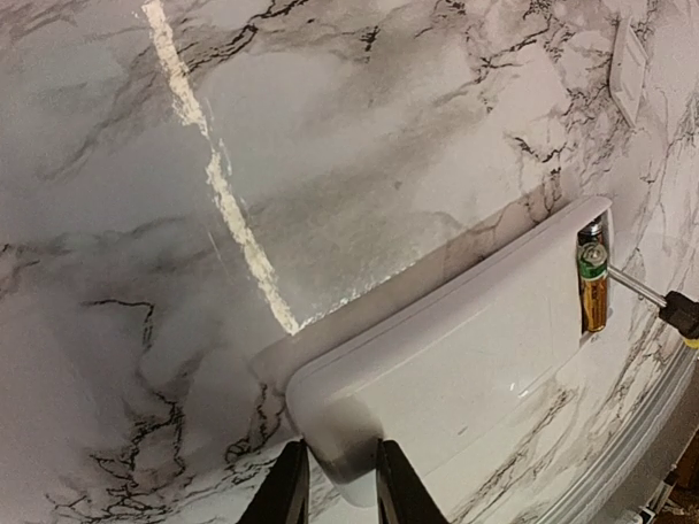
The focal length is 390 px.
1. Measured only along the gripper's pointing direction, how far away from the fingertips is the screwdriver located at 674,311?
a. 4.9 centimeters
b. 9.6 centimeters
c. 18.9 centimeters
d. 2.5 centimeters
d.
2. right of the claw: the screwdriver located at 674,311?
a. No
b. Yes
b.
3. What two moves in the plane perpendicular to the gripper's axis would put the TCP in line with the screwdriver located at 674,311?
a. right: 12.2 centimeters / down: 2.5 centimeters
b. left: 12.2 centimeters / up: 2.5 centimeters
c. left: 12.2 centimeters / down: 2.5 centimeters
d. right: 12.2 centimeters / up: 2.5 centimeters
d.
